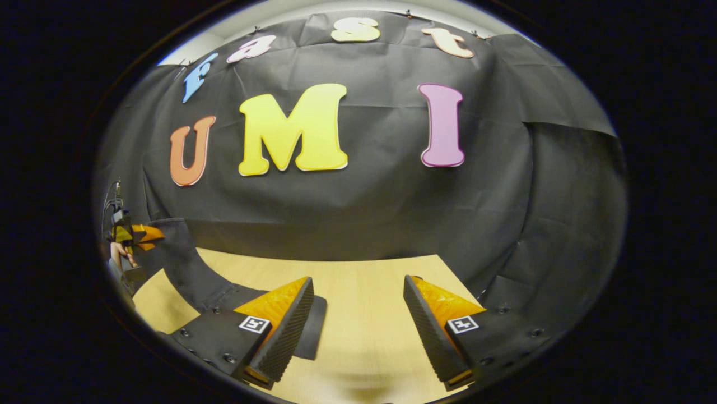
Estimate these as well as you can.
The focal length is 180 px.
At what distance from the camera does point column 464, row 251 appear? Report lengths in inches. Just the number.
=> 25
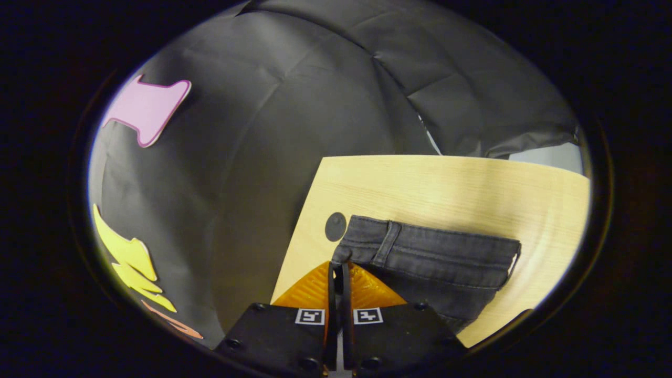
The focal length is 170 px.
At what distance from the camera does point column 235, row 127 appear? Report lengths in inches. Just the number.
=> 12
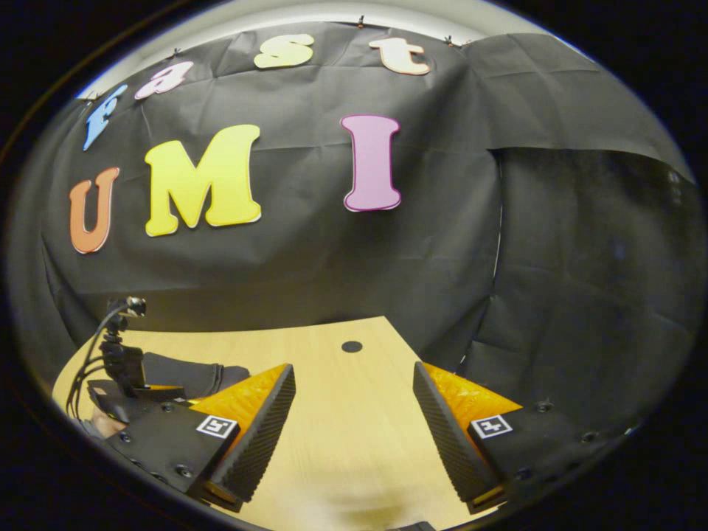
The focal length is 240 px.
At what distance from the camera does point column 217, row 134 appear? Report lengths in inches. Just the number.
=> 21
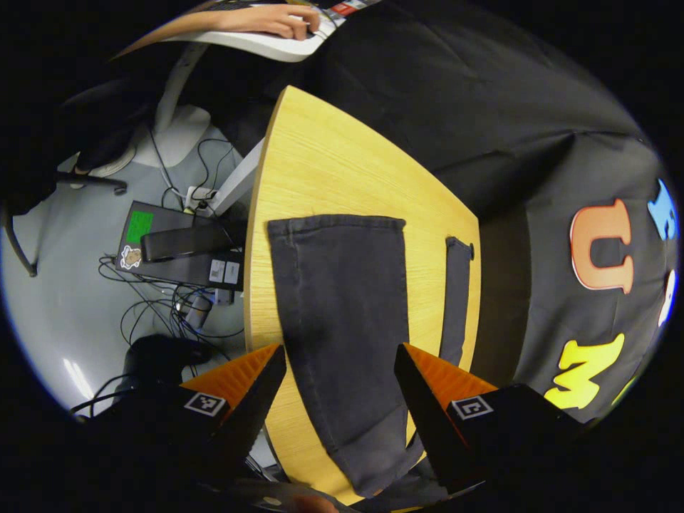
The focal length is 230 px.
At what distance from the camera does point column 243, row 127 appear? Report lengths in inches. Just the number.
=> 25
